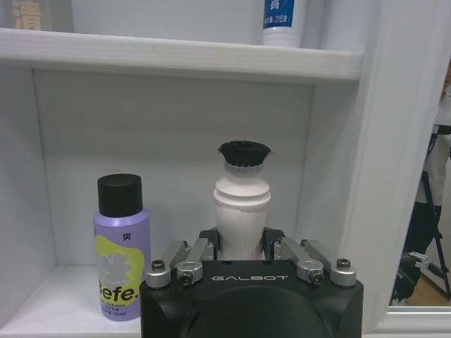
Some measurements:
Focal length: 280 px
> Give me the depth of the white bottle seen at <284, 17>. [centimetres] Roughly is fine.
23 cm
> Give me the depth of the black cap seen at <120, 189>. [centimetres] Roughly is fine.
21 cm
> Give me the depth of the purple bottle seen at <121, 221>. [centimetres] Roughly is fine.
22 cm
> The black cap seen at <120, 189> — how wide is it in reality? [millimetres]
32 mm
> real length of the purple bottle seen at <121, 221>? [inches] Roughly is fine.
5 in
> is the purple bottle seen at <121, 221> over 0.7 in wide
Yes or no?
yes
